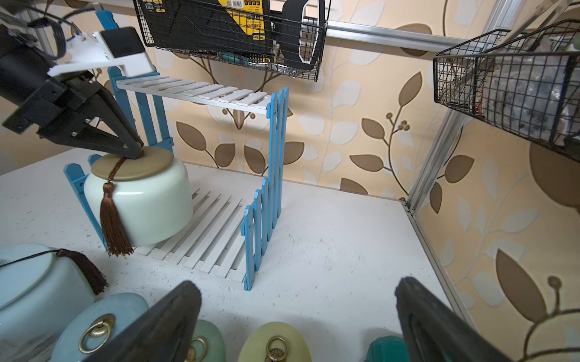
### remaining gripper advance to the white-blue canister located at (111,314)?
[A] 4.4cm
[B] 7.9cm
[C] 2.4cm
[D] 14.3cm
B

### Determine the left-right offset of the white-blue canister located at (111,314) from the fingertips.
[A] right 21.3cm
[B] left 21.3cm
B

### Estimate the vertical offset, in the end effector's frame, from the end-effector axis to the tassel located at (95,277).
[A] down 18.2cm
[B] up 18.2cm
A

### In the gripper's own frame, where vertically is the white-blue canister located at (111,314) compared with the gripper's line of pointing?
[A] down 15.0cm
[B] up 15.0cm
A

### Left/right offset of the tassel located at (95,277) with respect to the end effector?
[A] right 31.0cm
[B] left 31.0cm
B

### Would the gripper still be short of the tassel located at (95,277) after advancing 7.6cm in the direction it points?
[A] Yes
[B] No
A

